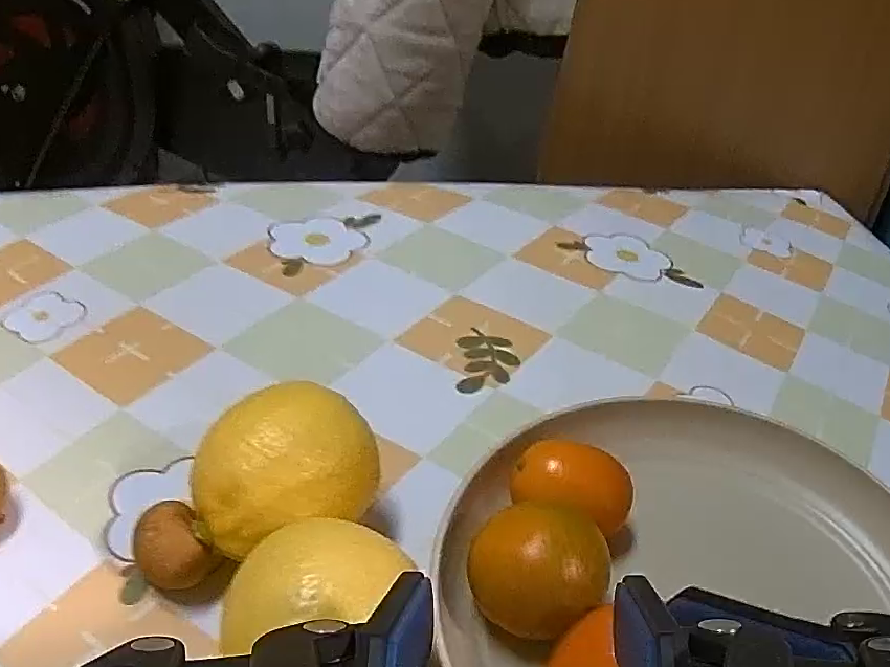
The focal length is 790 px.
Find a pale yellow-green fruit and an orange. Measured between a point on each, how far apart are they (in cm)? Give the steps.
Pale yellow-green fruit: at (289, 452), depth: about 22.5 cm
Orange: at (539, 561), depth: about 22.0 cm
Gap across the image: about 8.0 cm
Depth gap = 22.5 - 22.0 = 0.5 cm
Total distance = sqrt(gap across the image^2 + depth gap^2) = sqrt(8.0^2 + 0.5^2) = 8.0 cm
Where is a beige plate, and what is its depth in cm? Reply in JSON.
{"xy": [749, 510], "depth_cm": 29.8}
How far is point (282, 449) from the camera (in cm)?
22.4
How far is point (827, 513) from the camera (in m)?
0.30
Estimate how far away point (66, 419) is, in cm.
27.8
